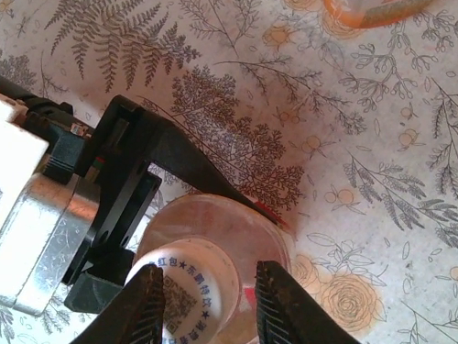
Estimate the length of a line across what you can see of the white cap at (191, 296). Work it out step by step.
Physical size: about 2.7 cm
Edges: (167, 244), (211, 338)
Apparent size = sqrt((211 - 167)^2 + (338 - 244)^2) = 104 px
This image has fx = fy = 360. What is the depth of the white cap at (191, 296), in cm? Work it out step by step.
Distance = focal length * physical size / apparent size = 360 * 2.7 / 104 = 9.3 cm
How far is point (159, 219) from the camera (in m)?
0.157
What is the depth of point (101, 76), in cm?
32.2
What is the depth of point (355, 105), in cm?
27.2
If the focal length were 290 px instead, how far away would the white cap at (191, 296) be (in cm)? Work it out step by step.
Distance = focal length * physical size / apparent size = 290 * 2.7 / 104 = 7.5 cm
